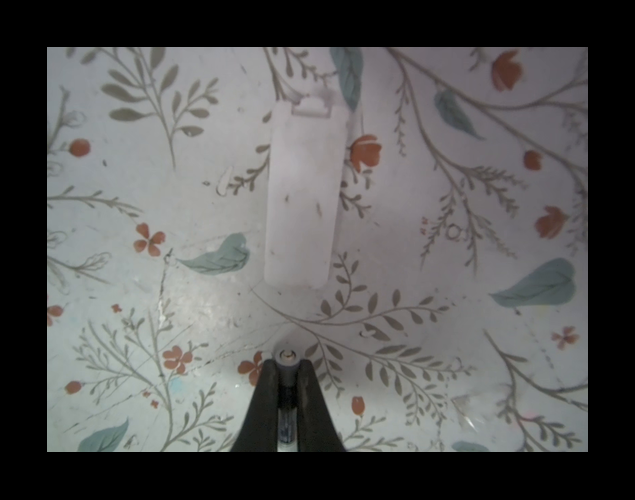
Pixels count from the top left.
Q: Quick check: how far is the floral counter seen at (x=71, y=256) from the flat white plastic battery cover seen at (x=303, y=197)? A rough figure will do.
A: 95mm
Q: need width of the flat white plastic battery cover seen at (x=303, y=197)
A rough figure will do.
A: 25mm
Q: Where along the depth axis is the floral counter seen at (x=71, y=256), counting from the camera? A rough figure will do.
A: 90mm
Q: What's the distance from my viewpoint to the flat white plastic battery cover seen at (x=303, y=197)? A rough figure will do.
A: 79mm
